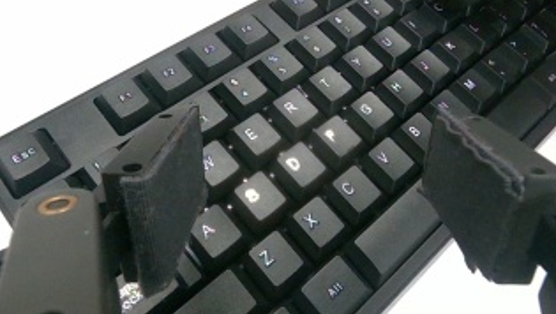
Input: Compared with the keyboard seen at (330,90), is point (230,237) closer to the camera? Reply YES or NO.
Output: YES
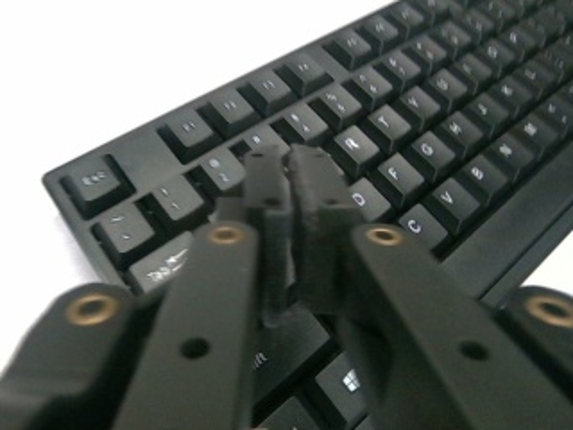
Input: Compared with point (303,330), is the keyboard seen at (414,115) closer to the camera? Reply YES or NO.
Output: NO
